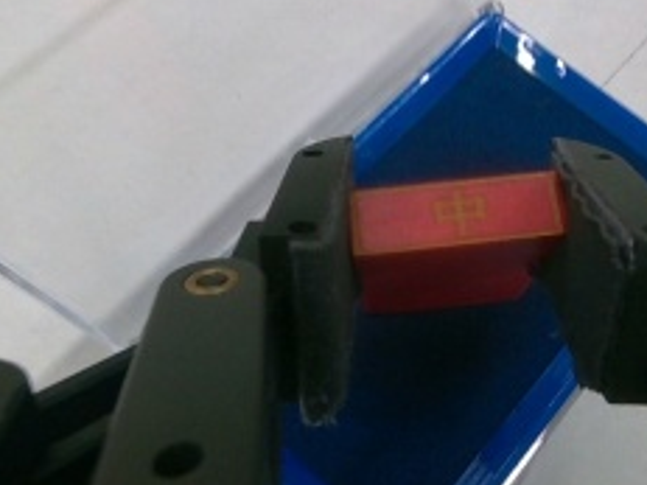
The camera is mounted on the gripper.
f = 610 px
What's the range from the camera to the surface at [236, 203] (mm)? Around 174 millimetres.
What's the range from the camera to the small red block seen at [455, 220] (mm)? Around 98 millimetres.
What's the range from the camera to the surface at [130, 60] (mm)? Around 192 millimetres.
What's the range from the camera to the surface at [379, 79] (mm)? Around 184 millimetres.
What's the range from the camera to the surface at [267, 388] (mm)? Around 65 millimetres.
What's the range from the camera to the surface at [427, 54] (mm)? Around 186 millimetres.
